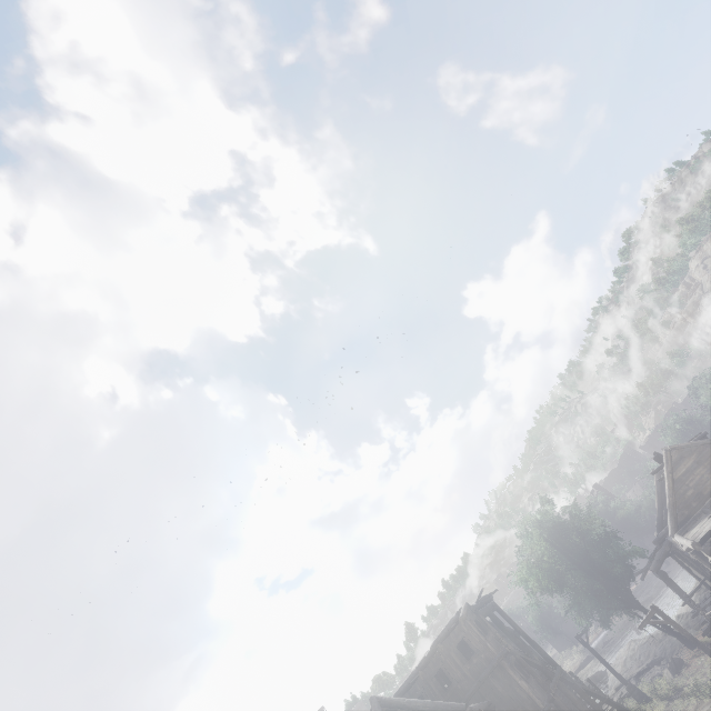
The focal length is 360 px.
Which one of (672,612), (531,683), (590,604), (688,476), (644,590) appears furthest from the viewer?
(644,590)

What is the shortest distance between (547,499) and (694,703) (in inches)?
630

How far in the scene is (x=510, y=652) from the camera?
22.4 m

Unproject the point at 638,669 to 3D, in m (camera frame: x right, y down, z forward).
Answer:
(24.49, 27.19, 30.80)

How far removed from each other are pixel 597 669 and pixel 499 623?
41.9 metres

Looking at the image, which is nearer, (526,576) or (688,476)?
(688,476)

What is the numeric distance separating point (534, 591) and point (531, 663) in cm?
677

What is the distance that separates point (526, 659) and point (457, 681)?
4.87m

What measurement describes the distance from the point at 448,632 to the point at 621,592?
16541 millimetres

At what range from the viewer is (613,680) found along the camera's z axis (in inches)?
1378

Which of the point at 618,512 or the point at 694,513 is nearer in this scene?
the point at 694,513

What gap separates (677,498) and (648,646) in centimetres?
2131

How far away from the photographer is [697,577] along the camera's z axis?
2928 centimetres

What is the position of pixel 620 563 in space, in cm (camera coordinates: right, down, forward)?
(2041, 1605, 2739)

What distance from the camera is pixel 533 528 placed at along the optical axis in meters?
32.9

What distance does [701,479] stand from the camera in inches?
846

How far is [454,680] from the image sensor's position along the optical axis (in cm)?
2169

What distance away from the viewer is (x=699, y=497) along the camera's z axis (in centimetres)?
2127

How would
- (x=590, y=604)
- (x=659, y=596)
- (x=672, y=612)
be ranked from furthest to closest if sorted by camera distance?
(x=659, y=596), (x=672, y=612), (x=590, y=604)

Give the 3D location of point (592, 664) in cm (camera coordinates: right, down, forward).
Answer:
(3392, 4425, 5084)

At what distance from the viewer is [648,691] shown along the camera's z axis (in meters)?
23.5

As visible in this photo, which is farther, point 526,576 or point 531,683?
point 526,576

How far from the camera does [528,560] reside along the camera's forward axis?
1209 inches
